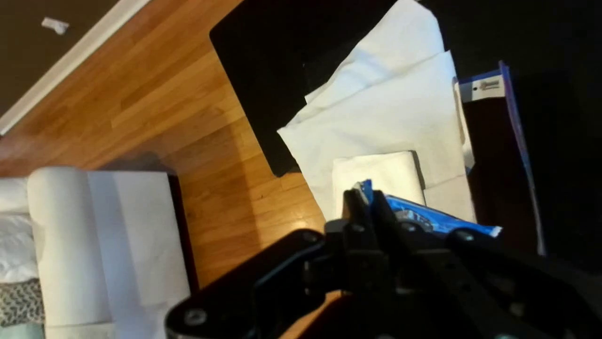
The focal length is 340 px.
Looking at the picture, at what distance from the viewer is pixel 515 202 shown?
379mm

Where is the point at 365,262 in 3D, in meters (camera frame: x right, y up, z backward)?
(0.018, -0.026, -0.100)

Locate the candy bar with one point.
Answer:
[441, 219]

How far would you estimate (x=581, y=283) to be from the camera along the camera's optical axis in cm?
9.6

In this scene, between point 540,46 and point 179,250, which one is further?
point 179,250

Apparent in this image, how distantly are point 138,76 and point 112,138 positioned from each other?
17.79 inches

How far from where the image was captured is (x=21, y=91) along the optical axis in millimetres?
2893

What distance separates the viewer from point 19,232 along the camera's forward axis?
48.74 inches

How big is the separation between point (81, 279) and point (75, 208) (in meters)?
0.26

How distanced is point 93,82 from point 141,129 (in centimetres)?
66.6

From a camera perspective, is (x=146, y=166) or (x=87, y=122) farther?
(x=87, y=122)

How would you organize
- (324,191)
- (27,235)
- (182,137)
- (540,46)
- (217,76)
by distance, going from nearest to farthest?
(540,46)
(324,191)
(27,235)
(217,76)
(182,137)

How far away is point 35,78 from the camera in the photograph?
9.041ft

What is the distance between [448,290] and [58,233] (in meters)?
1.50

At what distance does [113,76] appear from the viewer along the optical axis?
7.200 feet

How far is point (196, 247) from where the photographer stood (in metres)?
1.77

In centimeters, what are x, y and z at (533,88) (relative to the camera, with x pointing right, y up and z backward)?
(24.6, 8.9, -36.8)

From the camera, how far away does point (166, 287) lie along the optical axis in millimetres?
1590
